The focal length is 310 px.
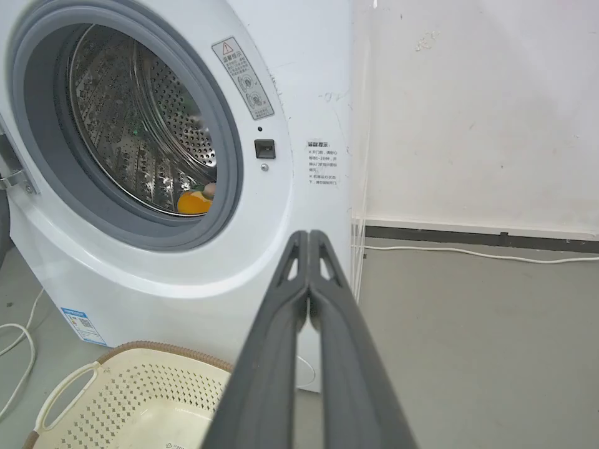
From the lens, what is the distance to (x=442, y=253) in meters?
0.884

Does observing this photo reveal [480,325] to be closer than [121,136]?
No

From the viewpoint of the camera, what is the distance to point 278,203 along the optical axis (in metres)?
0.373

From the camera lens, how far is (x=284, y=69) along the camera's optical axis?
27.3 cm

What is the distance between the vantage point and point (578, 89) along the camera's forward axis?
0.641 m

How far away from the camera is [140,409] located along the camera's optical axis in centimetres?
56.4

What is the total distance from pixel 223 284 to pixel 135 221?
19.1 centimetres

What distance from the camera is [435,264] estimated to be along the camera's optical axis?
853 millimetres

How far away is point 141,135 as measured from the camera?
60.5 cm

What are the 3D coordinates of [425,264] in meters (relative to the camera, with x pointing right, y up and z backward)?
(0.350, -0.112, -0.853)

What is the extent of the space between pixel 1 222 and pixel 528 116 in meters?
1.046

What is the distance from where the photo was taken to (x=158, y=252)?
48.5 centimetres

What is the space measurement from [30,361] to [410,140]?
3.490 ft

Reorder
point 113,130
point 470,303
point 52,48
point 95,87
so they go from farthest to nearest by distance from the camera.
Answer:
point 470,303 → point 113,130 → point 95,87 → point 52,48

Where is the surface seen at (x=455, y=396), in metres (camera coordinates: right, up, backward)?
(0.290, -0.320, -0.560)

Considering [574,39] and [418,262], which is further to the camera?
[418,262]

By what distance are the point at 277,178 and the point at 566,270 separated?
86.1 cm

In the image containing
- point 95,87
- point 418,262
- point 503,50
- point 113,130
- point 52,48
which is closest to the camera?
point 52,48

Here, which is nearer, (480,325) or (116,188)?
(116,188)

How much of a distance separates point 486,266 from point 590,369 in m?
0.312

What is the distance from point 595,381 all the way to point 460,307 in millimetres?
267

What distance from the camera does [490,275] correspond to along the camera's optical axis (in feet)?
2.609

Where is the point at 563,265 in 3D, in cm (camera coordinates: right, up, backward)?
(70.5, -11.1, -79.5)
